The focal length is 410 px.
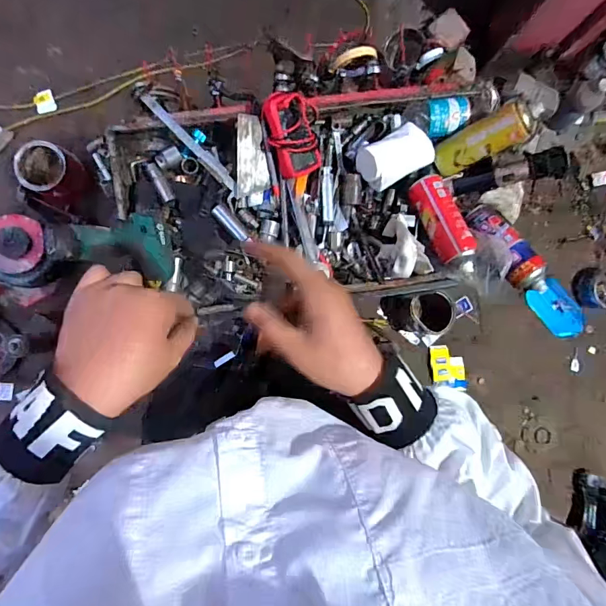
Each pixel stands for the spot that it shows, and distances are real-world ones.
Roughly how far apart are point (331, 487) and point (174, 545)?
96 mm

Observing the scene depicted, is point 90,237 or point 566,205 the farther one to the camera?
point 566,205

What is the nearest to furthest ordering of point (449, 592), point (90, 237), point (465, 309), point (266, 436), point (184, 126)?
point (449, 592), point (266, 436), point (90, 237), point (184, 126), point (465, 309)

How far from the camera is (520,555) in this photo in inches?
9.00

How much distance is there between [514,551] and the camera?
23.0 cm

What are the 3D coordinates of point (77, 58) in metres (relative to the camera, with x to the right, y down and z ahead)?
(-0.890, -0.963, 1.636)

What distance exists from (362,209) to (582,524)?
153.3 centimetres

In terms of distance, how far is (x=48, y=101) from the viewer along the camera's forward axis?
4.652ft

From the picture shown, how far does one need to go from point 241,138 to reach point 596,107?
1.42m

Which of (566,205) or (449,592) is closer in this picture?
(449,592)

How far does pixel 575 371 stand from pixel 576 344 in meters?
0.10

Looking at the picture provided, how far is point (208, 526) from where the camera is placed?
23.8 cm

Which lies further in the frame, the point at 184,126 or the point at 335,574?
the point at 184,126

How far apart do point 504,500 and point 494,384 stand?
1.46 meters

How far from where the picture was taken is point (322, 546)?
0.23 meters

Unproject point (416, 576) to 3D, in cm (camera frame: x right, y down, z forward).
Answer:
(5.9, 14.3, 21.3)

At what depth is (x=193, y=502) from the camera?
0.25 meters

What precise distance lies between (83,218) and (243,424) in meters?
1.27

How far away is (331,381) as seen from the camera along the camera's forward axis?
325 mm

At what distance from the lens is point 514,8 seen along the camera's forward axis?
4.301ft

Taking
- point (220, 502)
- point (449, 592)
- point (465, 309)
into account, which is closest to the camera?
point (449, 592)

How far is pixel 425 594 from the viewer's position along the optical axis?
0.21 meters

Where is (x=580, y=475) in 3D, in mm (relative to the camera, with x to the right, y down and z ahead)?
(1019, 633, 1486)
